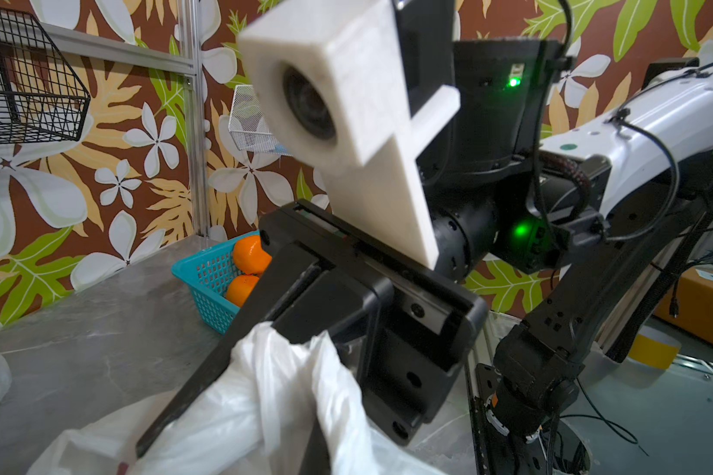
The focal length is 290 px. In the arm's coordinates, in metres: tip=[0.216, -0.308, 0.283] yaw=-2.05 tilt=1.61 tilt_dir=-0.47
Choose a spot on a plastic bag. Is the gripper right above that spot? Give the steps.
Plastic bag: pixel (238, 437)
Where the gripper would land: (334, 421)
Gap right in the image ≈ -0.028 m
Gap up in the image ≈ -0.010 m
Image right, in the arm's axes = (cos(yaw), sin(yaw)) = (cos(-2.05), sin(-2.05)) = (-0.461, -0.887)
Image up, in the arm's axes = (-sin(yaw), cos(yaw)) = (0.887, -0.461)
Move = gap right * image right + gap up * image up = -0.028 * (-0.461, -0.887) + (-0.010) * (0.887, -0.461) = (0.004, 0.029) m
Target = tip + move = (0.216, -0.308) + (0.004, 0.029) = (0.220, -0.279) m
Distance to move = sqrt(0.004^2 + 0.029^2) = 0.029 m
Lined up (within 0.02 m)? 0.029 >= 0.02, so no
